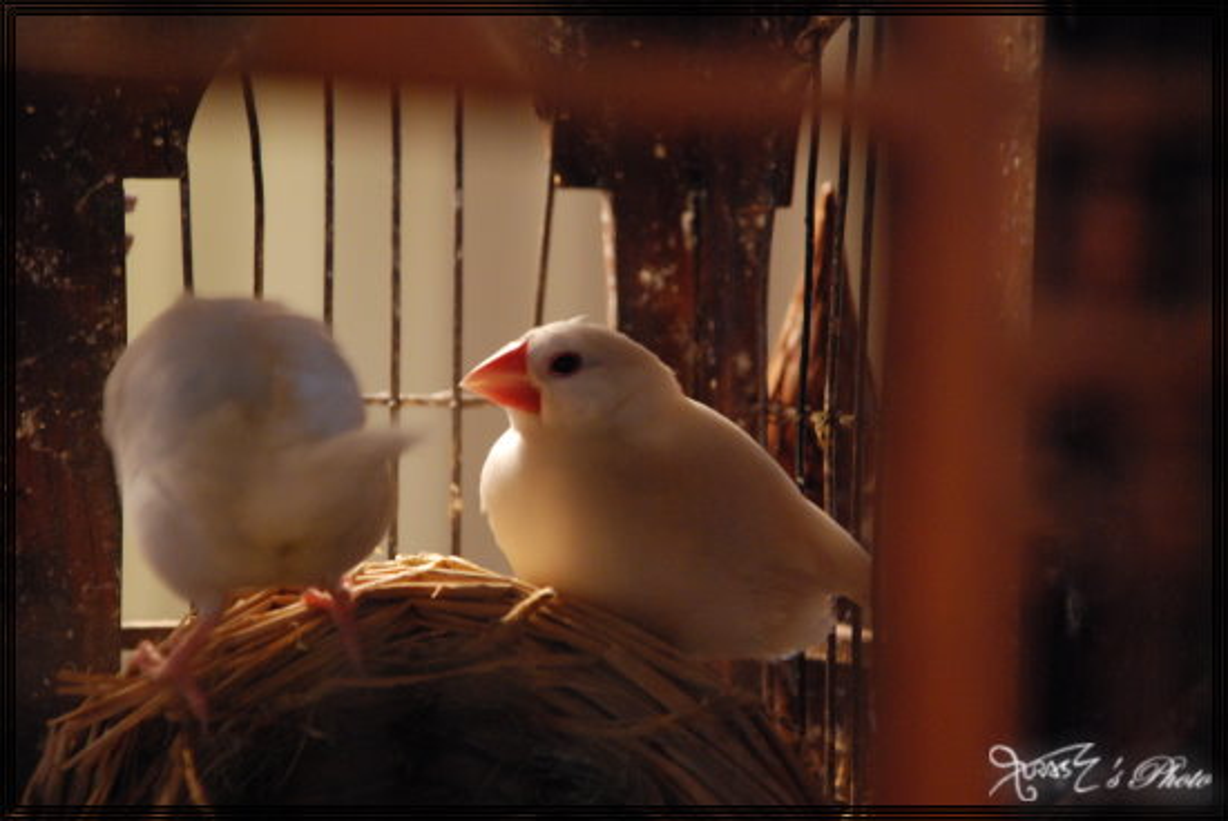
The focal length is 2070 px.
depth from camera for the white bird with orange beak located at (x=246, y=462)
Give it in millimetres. Around 343mm.
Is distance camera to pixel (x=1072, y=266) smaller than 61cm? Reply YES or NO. YES
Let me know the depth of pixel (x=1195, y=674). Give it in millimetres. About 299mm.
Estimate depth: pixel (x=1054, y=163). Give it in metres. About 0.289m.
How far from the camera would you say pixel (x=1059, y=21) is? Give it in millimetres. About 289mm from the camera.
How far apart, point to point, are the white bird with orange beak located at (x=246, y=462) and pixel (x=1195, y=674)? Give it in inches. Around 6.1in.
